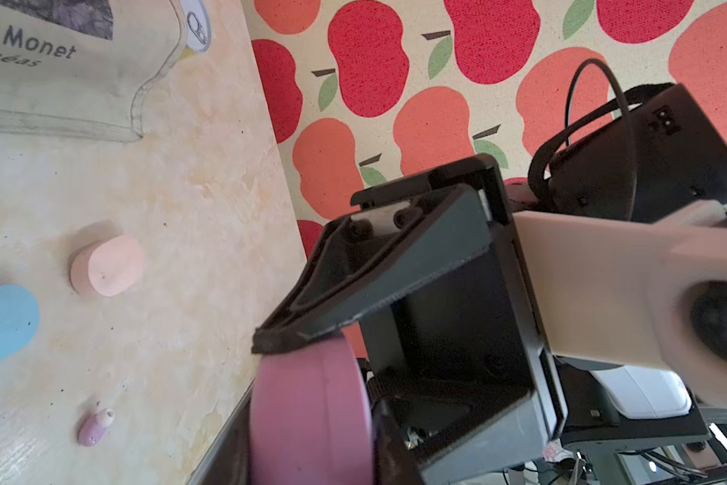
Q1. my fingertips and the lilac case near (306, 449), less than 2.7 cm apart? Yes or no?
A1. yes

